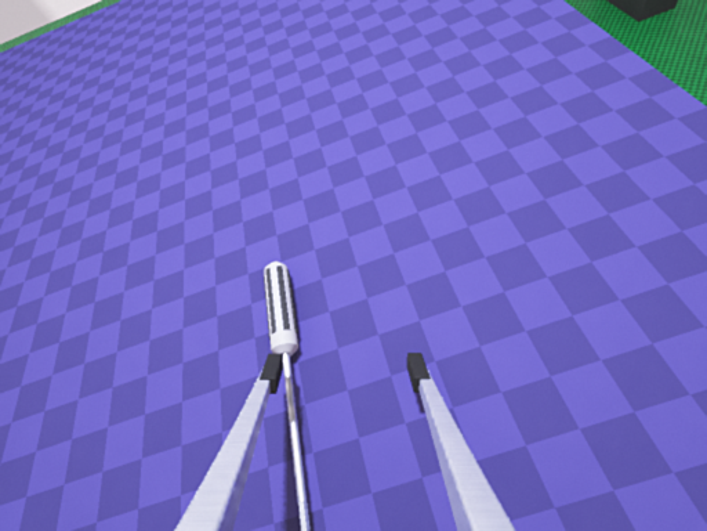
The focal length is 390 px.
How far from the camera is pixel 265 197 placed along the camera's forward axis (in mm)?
262

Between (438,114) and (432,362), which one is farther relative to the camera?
(438,114)

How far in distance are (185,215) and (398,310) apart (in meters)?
0.171

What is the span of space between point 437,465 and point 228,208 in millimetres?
201

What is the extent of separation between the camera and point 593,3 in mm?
1786

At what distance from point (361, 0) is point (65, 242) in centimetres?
33.5

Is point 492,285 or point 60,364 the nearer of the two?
point 492,285

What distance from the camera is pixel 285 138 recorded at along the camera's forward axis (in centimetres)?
29.0

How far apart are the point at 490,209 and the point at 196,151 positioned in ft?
0.759

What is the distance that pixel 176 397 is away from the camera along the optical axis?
20.0 cm

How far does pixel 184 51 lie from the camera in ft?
1.350

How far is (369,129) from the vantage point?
0.272 meters

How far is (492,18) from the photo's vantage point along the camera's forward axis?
303 millimetres

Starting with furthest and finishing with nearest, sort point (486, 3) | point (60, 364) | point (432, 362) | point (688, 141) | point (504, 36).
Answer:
point (486, 3)
point (504, 36)
point (60, 364)
point (688, 141)
point (432, 362)

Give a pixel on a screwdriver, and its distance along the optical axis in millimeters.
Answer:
(287, 346), 187 millimeters

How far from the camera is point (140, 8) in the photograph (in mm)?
513

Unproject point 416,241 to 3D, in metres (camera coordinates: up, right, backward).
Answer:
(0.013, 0.034, -0.213)

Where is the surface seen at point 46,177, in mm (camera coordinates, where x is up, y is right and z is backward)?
(79, -275, -348)
